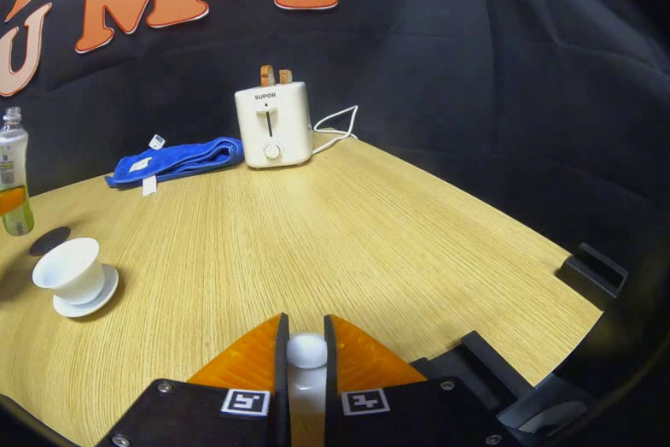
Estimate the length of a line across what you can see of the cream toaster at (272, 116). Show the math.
Real size ≈ 13.4 cm
Edge pixels: (238, 122), (308, 111)
Size in pixels = sqrt((308 - 238)^2 + (122 - 111)^2) = 71 px
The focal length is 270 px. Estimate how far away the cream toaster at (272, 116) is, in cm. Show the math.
Depth = focal length * real size / size in pixels = 270 * 13.4 / 71 = 51.0 cm
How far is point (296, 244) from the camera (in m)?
0.280
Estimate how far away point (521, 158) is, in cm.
57.3
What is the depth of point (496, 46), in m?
0.484
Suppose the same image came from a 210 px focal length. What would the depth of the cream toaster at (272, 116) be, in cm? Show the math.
Depth = focal length * real size / size in pixels = 210 * 13.4 / 71 = 39.6 cm
